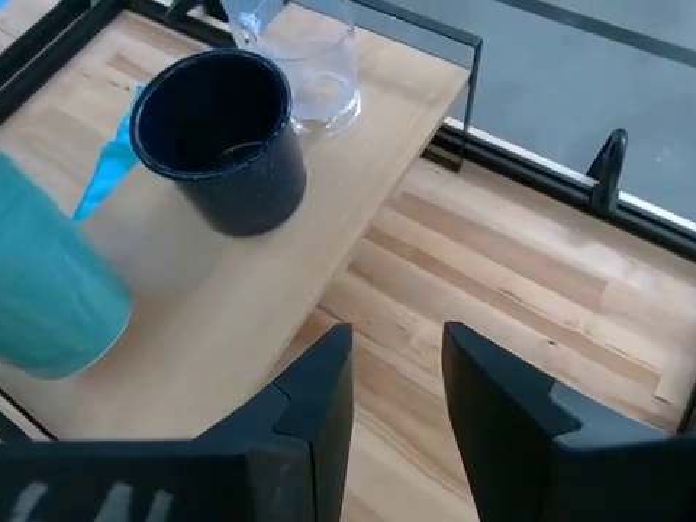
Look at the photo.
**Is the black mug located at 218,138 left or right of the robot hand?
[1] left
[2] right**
1

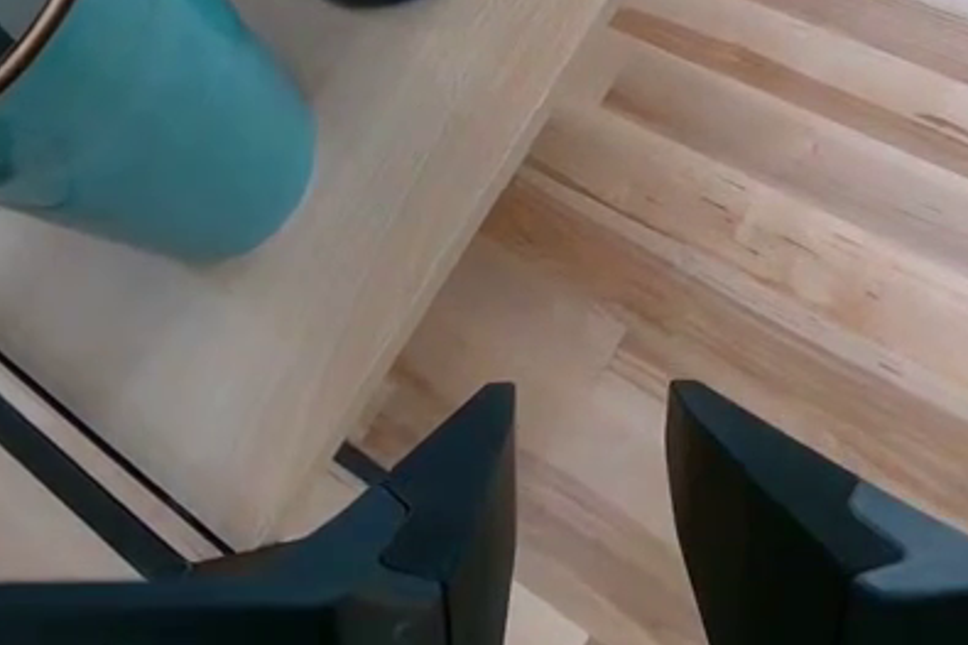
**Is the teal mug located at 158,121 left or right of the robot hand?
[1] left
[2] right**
1

